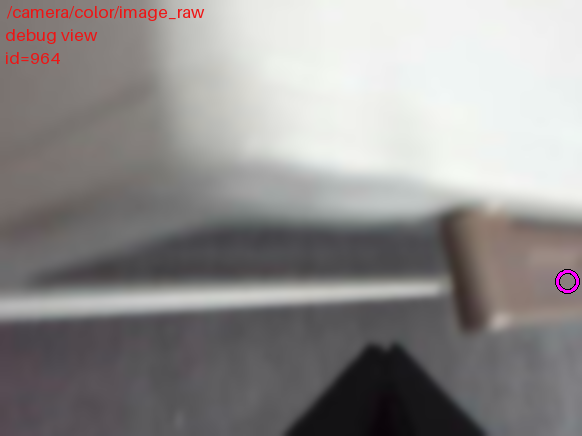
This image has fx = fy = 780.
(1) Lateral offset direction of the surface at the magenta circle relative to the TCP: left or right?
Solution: Right.
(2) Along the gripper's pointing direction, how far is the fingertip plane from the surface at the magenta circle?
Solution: Around 7.0 cm.
